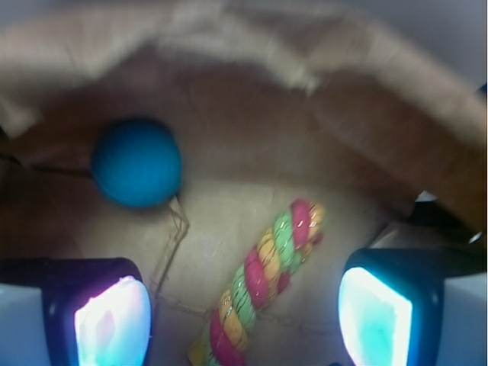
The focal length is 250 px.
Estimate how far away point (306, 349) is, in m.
0.124
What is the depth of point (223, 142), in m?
0.129
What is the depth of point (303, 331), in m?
0.127
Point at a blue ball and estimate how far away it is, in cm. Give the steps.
Location: (136, 159)
Edge pixels: (91, 163), (181, 163)
Size in pixels = 181 - 91 = 90 px
Physical size ~ 4.0 cm
Depth = focal length * physical size / size in pixels = 250 * 4.0 / 90 = 11.1 cm
